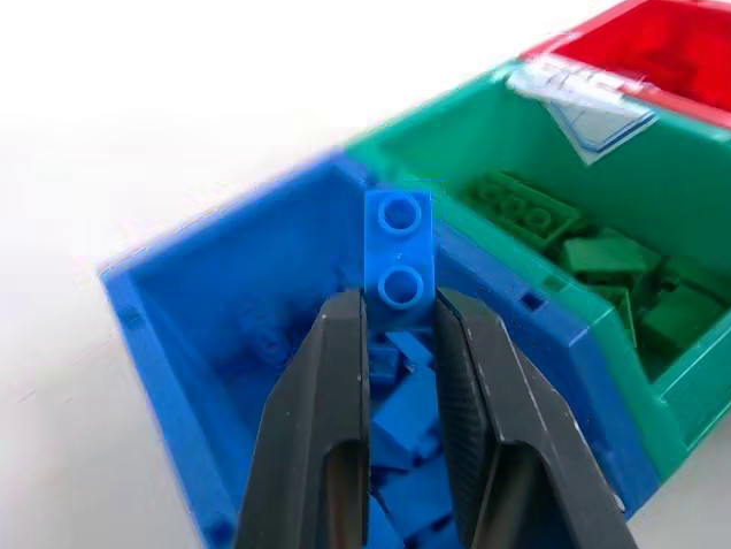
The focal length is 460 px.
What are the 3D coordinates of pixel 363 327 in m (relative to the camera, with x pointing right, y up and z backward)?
(0.000, -0.009, -0.078)

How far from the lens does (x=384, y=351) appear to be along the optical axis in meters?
0.22

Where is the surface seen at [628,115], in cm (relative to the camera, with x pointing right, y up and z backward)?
(12.8, 7.8, -21.9)

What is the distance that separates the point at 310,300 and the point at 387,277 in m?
0.14

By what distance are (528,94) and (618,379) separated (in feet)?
0.56

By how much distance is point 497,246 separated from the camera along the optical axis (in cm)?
16.3

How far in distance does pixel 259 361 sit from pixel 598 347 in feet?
0.50

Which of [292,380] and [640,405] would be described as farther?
[640,405]

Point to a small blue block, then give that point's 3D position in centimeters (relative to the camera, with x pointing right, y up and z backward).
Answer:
(400, 260), at (0.8, 0.3, -9.9)

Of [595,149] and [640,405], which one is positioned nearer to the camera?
[640,405]

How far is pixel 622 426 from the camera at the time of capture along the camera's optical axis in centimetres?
13.5

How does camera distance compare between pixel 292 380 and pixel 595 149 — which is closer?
pixel 292 380

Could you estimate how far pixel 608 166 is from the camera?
235mm

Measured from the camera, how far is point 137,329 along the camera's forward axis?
6.41 inches

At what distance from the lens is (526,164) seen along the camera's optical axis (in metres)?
0.27

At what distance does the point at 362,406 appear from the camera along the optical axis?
0.06 meters

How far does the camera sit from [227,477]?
0.13 meters

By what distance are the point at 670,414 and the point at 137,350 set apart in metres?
0.18
